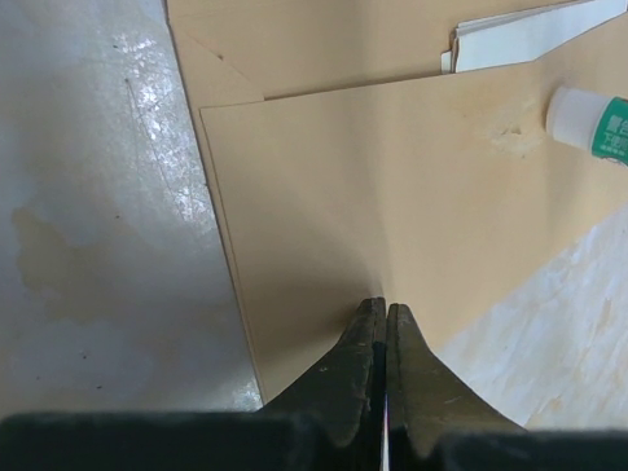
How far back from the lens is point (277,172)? 12.0 centimetres
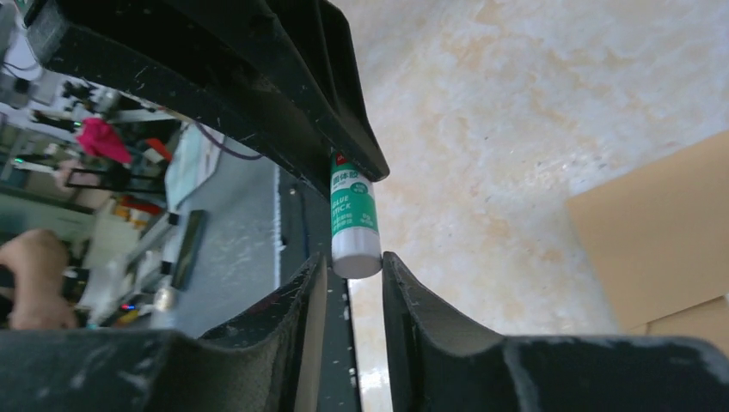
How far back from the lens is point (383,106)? 45.5 centimetres
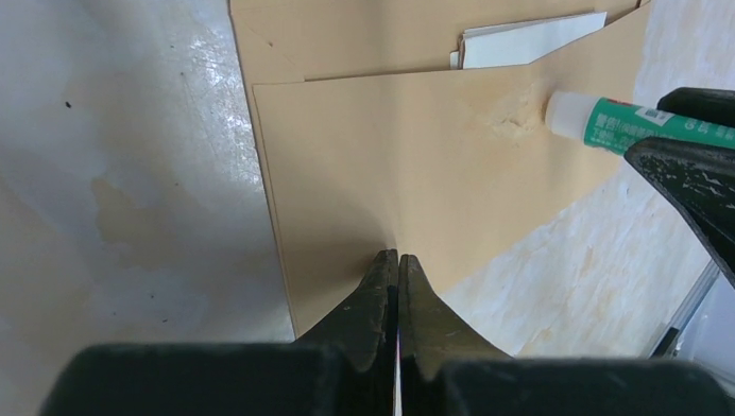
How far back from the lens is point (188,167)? 10.2 centimetres
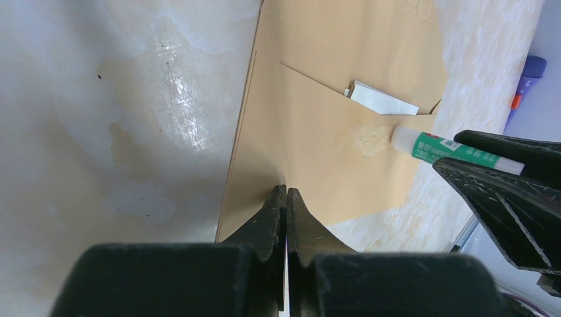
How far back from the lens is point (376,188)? 23.5 centimetres
